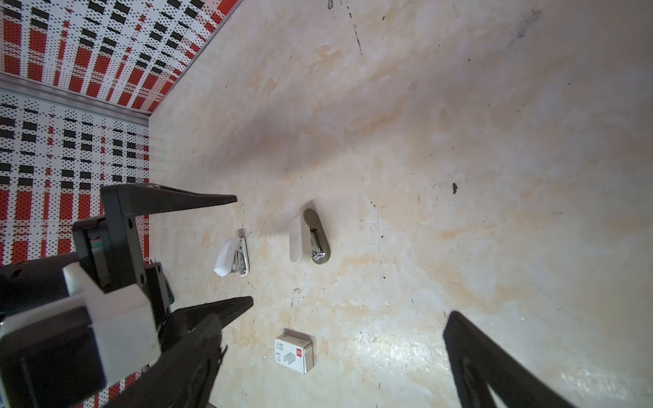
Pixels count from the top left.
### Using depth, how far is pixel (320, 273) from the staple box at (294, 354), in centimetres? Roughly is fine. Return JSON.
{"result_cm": 10}

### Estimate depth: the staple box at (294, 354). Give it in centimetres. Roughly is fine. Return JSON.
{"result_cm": 29}

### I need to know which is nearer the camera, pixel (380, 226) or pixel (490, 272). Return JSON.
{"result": "pixel (490, 272)"}

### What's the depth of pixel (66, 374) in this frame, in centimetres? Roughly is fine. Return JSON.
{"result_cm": 9}

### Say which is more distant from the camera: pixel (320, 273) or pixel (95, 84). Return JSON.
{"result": "pixel (95, 84)"}

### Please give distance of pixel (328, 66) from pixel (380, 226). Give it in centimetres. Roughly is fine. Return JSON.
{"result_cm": 21}

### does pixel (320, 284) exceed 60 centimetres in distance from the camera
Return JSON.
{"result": false}

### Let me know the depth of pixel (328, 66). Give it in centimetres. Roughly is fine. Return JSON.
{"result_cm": 31}

